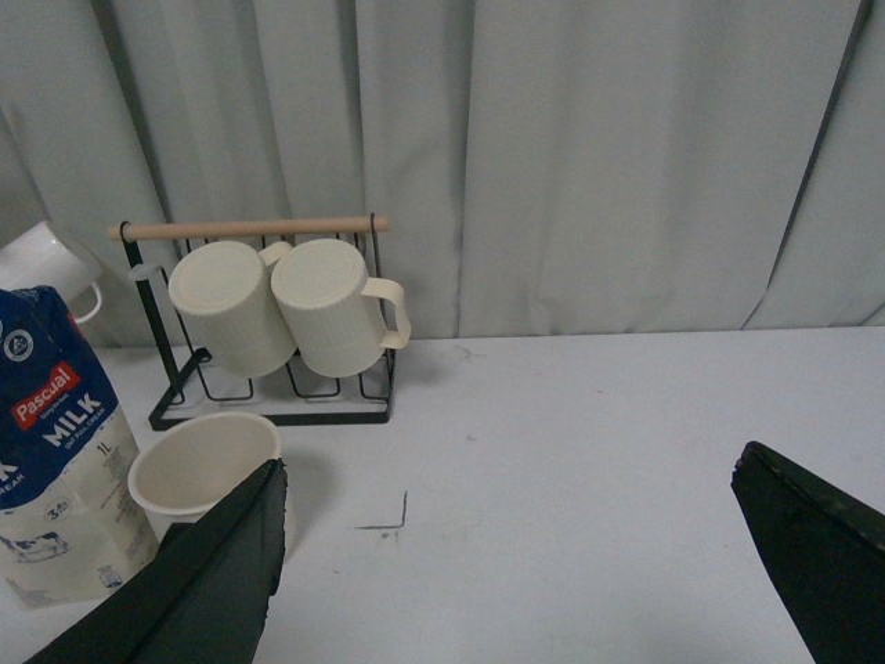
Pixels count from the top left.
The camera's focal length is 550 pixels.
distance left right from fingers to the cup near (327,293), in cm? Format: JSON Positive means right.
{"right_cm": -10}

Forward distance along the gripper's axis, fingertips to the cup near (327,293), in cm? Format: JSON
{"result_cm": 30}

